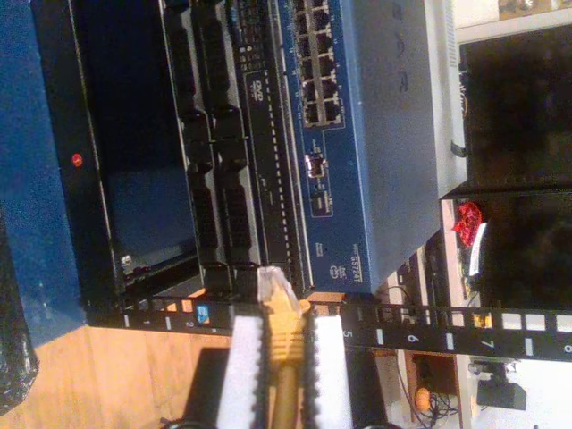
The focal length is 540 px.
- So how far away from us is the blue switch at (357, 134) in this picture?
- 0.355 m
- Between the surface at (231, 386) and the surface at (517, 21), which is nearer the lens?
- The surface at (231, 386)
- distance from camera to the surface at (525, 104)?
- 2.610 m
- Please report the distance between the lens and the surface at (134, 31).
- 0.507 m
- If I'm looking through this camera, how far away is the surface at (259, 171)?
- 0.373 m
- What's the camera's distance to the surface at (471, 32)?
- 2.711 m
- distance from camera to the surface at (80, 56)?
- 0.448 m
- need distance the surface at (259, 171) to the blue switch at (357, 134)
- 0.071 m
